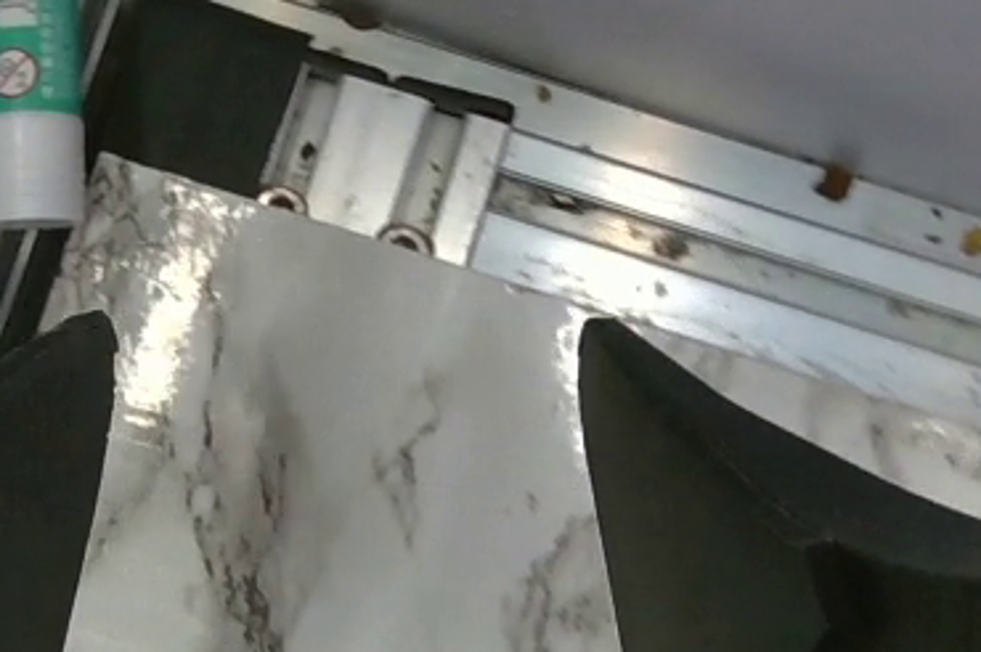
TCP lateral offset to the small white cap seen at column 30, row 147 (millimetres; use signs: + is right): -63
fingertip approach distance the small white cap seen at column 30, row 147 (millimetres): 58
